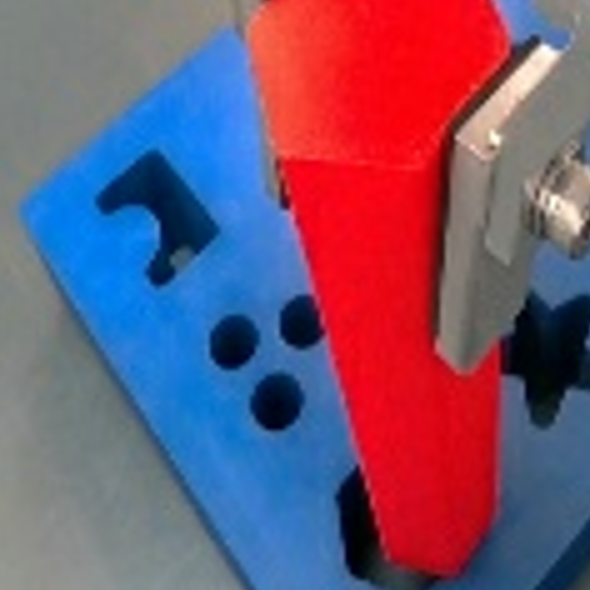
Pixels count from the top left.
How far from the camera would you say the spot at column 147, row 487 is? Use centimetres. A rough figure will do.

32 cm or so.

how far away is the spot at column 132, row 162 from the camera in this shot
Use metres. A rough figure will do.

0.34 m from the camera.

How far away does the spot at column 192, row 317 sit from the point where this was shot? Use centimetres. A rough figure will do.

30 cm or so.

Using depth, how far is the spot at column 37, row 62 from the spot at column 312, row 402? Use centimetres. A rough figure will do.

Around 27 cm.

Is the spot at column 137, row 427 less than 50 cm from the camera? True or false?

True

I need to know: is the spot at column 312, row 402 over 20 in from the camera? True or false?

False

